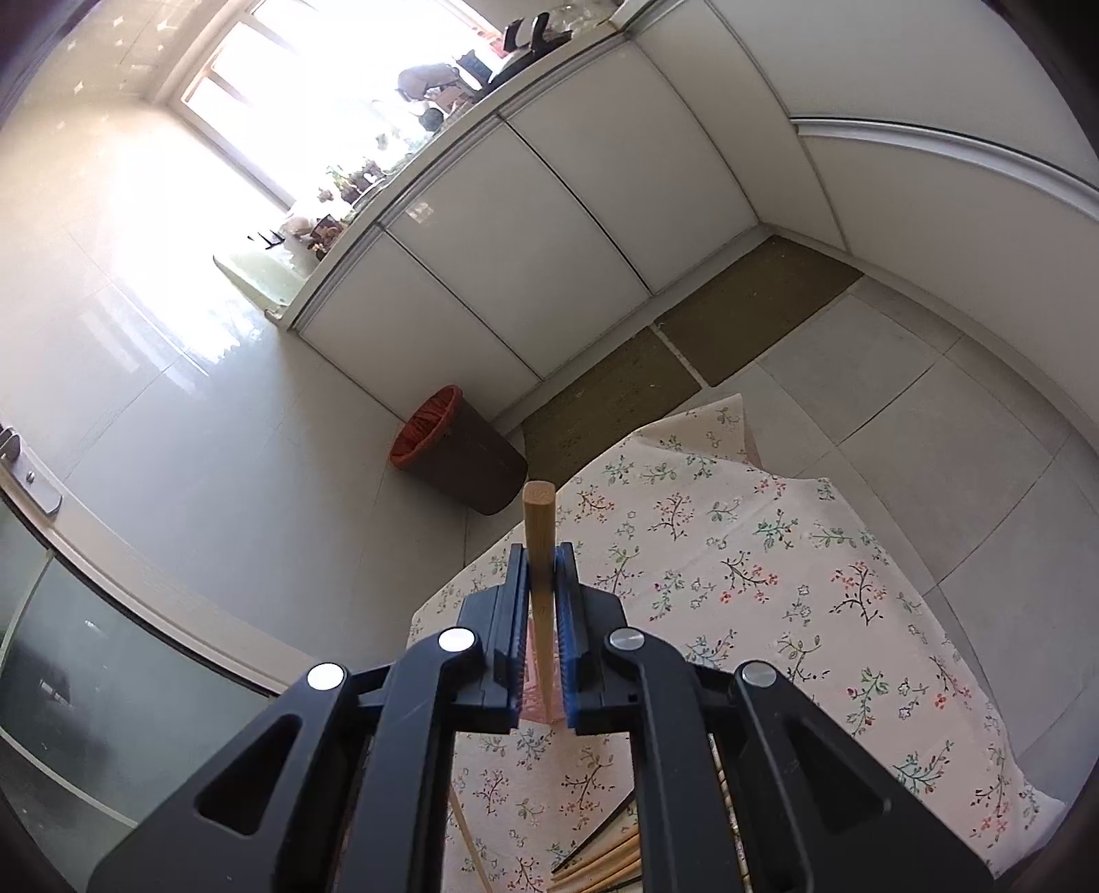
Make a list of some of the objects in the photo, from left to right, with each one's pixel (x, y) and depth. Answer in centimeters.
white cabinet: [388, 323], 106.4 cm
brown trash can: [446, 444], 99.5 cm
white cabinet: [496, 227], 93.9 cm
white cabinet: [622, 140], 81.5 cm
brown floor mat: [641, 381], 105.4 cm
brown floor mat: [722, 327], 95.3 cm

